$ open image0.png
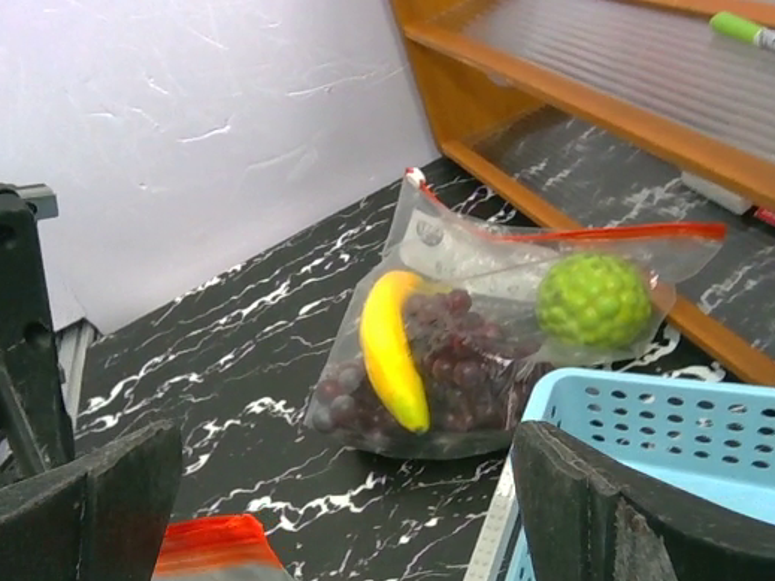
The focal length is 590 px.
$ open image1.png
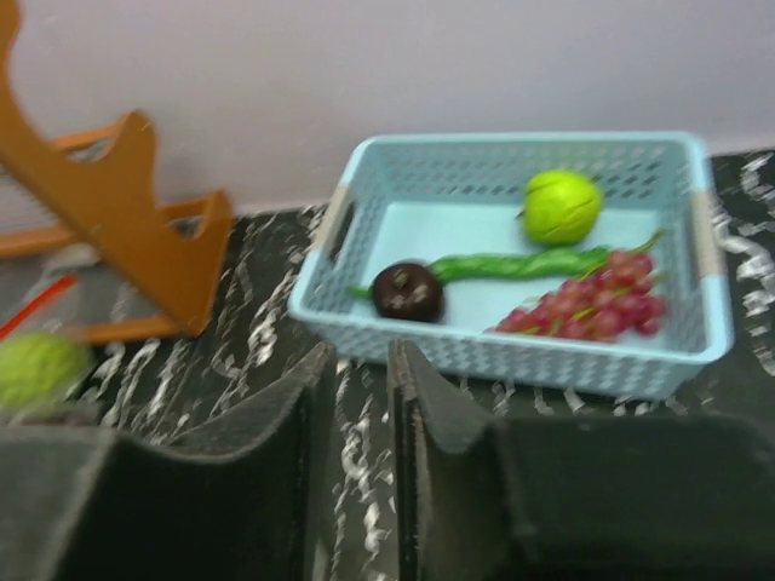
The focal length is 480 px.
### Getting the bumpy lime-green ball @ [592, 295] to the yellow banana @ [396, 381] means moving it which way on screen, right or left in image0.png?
left

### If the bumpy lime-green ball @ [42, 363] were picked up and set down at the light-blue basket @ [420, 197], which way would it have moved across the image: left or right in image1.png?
right

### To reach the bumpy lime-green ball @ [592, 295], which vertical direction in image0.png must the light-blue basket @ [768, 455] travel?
up

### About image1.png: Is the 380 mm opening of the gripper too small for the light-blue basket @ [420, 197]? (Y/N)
N

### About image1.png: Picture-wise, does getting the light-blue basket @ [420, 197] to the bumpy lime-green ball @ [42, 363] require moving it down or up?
down

